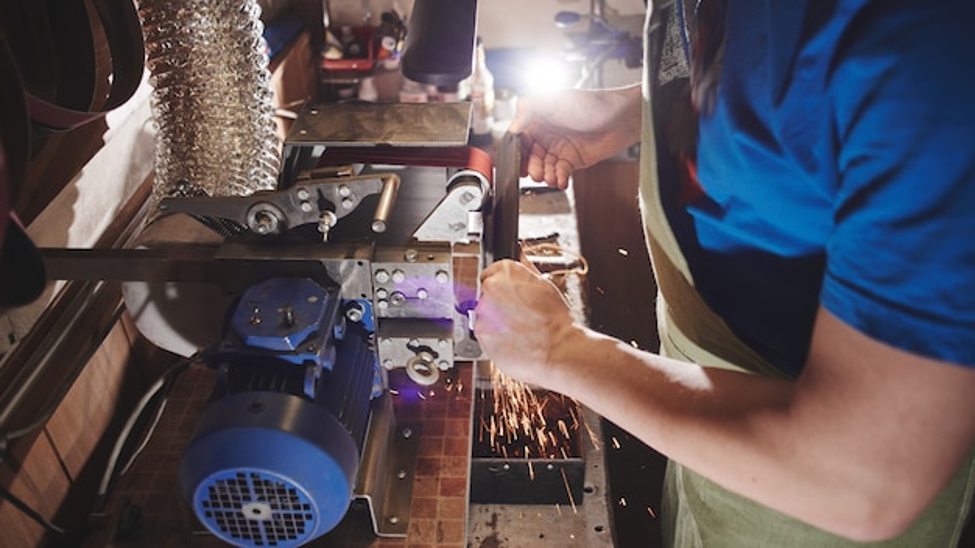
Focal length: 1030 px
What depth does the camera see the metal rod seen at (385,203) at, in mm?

approximately 1242 mm

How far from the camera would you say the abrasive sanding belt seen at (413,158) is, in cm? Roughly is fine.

approximately 134 cm

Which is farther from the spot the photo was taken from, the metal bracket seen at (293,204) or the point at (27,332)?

the point at (27,332)

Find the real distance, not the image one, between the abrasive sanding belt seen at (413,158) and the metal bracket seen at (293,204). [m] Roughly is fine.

approximately 0.18 m

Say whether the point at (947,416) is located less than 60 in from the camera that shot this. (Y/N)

Y

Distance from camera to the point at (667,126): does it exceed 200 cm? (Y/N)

N

